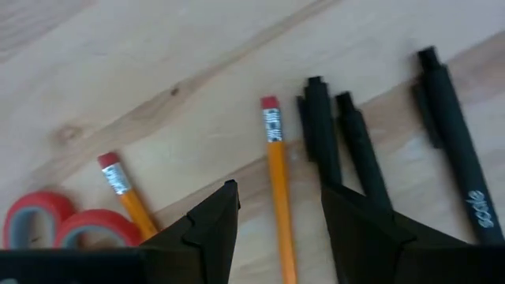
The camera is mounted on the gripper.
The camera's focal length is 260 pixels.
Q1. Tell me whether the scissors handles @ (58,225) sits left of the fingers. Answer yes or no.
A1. yes

